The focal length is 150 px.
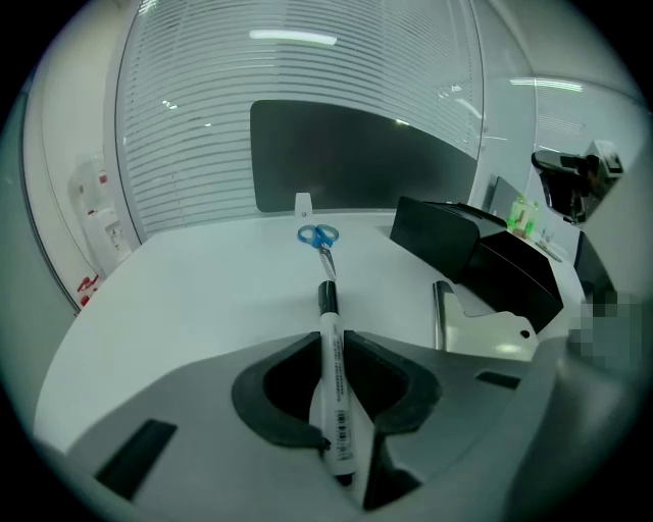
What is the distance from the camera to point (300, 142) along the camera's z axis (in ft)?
0.871

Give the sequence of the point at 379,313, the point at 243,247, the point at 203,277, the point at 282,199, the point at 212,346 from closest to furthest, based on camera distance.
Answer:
the point at 212,346, the point at 379,313, the point at 203,277, the point at 243,247, the point at 282,199

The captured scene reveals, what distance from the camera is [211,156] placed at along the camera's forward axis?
0.245m

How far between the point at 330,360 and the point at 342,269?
4.41 inches

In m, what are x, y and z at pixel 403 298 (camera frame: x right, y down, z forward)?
(0.079, 0.042, 0.151)

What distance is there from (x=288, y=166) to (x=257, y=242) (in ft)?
0.564

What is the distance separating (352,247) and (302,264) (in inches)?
3.49

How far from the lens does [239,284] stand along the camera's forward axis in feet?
0.513

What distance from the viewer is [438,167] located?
0.388 m

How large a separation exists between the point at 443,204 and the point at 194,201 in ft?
1.845

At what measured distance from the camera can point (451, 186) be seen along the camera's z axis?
443 millimetres

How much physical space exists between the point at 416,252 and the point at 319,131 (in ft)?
0.987

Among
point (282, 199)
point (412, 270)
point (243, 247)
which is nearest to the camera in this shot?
point (412, 270)

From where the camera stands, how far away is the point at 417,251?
8.82 inches

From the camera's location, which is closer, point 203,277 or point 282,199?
point 203,277

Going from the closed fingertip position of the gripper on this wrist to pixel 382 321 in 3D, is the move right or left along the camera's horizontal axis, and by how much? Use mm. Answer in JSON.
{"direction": "right", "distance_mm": 39}

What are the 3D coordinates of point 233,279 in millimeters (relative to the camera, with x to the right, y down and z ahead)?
(-112, 25, 162)

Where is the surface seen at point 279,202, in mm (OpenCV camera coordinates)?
(-110, -124, 320)

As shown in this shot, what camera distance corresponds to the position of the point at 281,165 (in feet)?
0.919

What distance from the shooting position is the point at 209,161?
0.249 meters

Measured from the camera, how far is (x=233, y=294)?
5.66 inches

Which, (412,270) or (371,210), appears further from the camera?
(371,210)

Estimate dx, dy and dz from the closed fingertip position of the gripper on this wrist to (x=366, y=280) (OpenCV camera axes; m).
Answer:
(0.036, -0.027, 0.064)

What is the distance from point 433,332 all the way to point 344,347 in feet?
0.276

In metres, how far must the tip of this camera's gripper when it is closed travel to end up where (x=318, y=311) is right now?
0.030

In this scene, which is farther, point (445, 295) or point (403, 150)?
point (403, 150)

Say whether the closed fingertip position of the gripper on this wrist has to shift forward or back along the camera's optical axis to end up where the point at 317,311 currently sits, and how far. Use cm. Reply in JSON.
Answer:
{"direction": "forward", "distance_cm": 2.4}
